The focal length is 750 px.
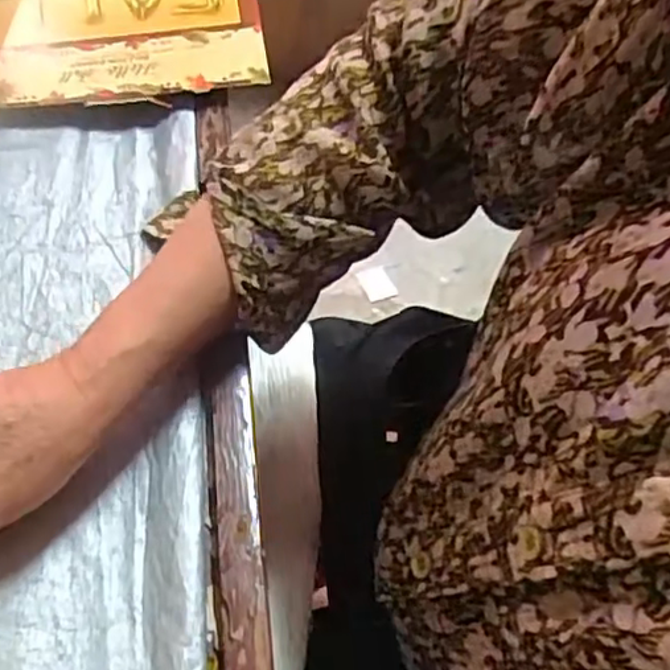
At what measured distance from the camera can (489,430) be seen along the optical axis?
0.300 meters

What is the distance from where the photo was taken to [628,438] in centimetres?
24.1

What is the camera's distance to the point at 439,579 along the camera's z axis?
12.85 inches

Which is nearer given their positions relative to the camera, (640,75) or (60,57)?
(640,75)

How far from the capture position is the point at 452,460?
319mm

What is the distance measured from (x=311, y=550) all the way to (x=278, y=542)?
0.024 m

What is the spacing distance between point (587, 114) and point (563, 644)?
0.180 meters

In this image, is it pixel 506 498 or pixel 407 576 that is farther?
pixel 407 576

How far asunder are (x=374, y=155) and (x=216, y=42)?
192mm

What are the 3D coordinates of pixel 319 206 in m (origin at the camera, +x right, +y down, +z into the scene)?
(-0.008, -0.058, 0.342)

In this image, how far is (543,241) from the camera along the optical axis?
0.298m

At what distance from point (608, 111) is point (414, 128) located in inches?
3.73

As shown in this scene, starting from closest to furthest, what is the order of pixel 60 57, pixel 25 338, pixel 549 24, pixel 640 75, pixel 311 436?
pixel 640 75
pixel 549 24
pixel 25 338
pixel 60 57
pixel 311 436

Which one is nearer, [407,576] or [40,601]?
[40,601]

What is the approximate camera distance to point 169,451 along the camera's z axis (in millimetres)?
347

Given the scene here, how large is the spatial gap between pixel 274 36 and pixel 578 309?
122.9cm

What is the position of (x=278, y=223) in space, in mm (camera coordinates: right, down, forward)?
(-26, -49, 331)

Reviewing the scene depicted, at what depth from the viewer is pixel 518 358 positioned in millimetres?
288

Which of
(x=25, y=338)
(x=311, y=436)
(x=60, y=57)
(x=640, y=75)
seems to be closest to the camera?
(x=640, y=75)

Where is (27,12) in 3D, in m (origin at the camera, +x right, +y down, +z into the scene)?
(-0.203, -0.213, 0.473)

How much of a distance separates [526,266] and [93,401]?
17.9 cm

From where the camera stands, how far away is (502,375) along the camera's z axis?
29.3cm

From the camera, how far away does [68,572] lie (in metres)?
0.318
